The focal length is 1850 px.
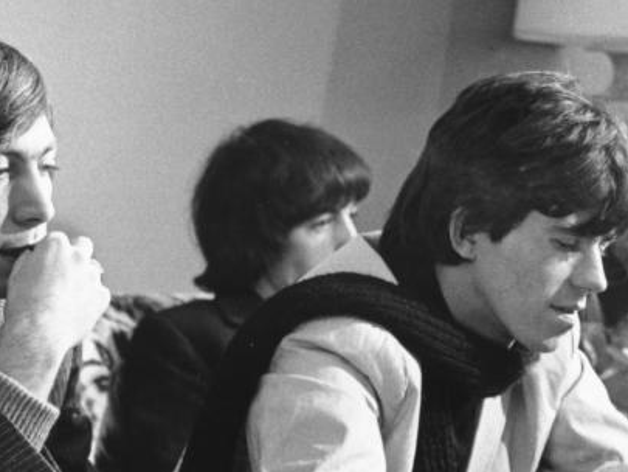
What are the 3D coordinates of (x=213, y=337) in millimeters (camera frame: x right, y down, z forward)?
(-137, 139, 2520)

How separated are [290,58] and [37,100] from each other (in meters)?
1.30

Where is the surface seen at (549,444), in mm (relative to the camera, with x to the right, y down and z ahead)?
(270, 240, 2141)

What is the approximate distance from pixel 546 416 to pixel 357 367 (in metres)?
0.31

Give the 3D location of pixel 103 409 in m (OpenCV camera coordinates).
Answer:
(-0.28, 0.23, 2.47)

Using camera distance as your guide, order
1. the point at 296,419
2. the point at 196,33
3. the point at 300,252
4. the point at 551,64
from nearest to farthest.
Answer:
the point at 296,419, the point at 300,252, the point at 196,33, the point at 551,64

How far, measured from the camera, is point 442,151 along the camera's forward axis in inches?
77.1

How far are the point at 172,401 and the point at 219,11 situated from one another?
2.87 ft

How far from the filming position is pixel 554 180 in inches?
73.9

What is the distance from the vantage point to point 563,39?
325 centimetres

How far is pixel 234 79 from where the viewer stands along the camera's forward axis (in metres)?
3.16

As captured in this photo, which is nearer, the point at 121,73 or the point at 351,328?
the point at 351,328

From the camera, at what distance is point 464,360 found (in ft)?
6.19

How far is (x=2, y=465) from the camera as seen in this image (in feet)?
5.95

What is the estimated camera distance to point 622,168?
1919 millimetres

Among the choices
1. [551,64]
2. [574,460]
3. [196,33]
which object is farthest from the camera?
[551,64]

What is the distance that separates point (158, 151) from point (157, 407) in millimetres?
687

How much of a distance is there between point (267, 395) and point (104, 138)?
1231mm

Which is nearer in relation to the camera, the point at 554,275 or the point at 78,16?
the point at 554,275

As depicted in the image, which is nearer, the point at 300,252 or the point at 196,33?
the point at 300,252

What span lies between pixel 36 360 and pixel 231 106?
4.18 ft

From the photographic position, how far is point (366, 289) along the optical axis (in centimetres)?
189

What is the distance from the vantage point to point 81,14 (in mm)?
2928
